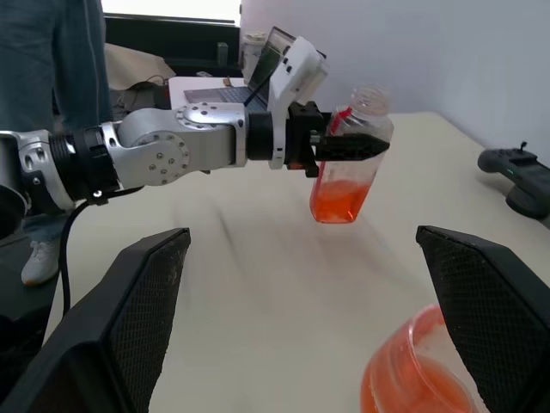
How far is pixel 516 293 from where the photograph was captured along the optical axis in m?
0.064

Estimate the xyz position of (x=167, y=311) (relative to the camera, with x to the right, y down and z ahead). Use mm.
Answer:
(-25, 25, 82)

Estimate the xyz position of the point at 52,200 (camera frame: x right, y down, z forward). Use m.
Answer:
(-0.184, -0.005, 0.283)

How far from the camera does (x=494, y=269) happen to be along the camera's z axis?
0.070 meters

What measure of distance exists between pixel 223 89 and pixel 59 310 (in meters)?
0.961

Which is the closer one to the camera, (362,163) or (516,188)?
(362,163)

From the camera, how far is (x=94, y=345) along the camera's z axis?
54 millimetres

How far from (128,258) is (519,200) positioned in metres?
0.640

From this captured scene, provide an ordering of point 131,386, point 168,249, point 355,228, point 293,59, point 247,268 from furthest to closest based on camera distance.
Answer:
1. point 355,228
2. point 247,268
3. point 293,59
4. point 168,249
5. point 131,386

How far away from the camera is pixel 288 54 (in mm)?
313

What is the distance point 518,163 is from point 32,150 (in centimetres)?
68.4

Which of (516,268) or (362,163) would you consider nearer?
(516,268)

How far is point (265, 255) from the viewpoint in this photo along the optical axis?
1.359ft

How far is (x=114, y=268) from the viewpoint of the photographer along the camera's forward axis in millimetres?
71

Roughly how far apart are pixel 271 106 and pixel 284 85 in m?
0.028

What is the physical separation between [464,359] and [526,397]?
0.019 metres

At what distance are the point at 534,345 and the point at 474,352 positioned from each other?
0.018 metres

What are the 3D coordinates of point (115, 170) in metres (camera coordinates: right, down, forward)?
(-0.134, -0.031, 0.292)

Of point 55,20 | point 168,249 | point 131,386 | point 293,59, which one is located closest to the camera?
point 131,386

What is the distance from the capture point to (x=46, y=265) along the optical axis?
1099 millimetres

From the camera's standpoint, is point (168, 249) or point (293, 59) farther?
point (293, 59)

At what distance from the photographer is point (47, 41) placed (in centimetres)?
94.2

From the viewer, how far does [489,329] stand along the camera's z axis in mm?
71
